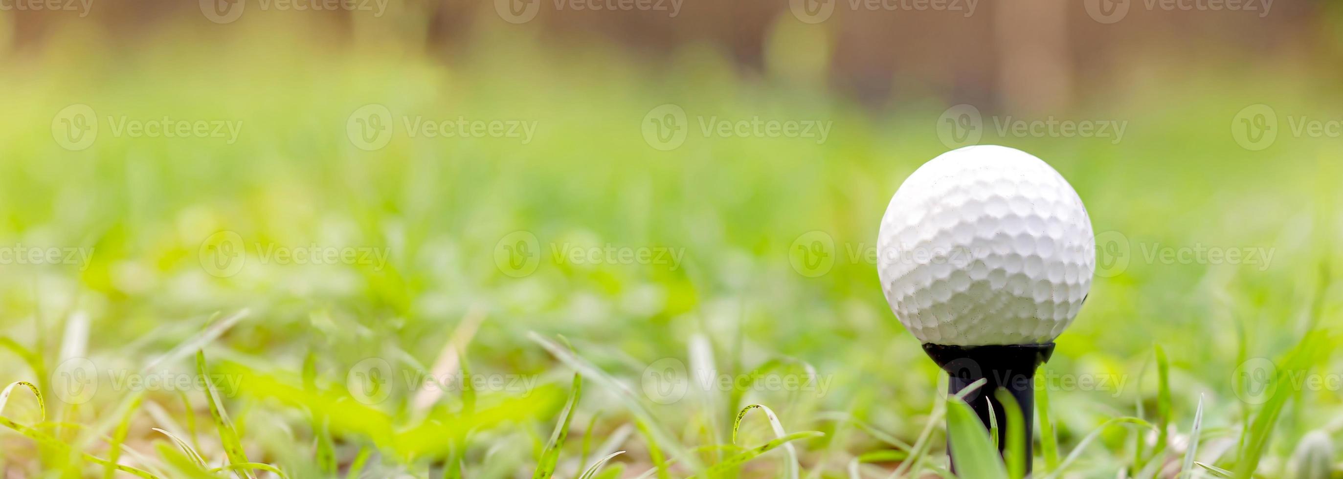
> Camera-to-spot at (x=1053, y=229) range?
18.5 cm
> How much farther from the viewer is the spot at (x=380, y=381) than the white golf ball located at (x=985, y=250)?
6.2 cm
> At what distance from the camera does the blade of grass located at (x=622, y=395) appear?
17.9 cm
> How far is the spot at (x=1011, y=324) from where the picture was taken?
18.1 cm
